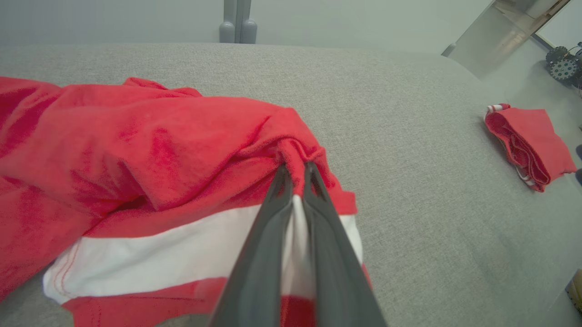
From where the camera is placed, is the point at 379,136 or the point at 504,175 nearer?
the point at 379,136

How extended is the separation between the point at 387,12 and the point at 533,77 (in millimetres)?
2643

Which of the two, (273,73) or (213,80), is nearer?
(213,80)

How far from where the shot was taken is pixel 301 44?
28.74 inches

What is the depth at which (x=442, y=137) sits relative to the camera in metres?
0.323

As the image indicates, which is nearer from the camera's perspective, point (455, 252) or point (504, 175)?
point (455, 252)

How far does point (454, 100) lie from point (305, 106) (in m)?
0.315

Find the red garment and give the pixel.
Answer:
(149,149)

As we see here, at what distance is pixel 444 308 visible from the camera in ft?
0.653

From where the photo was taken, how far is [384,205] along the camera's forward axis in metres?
0.230

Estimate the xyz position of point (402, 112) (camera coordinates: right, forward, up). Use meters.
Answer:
(0.166, 0.328, 0.066)

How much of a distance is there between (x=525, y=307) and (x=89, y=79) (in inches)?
21.55

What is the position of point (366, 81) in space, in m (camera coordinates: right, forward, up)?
(0.119, 0.350, 0.119)

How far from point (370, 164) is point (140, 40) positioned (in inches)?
24.23

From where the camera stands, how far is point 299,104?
276 mm

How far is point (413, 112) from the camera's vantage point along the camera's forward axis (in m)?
0.338

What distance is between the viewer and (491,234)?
0.851ft

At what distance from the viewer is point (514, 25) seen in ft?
10.071
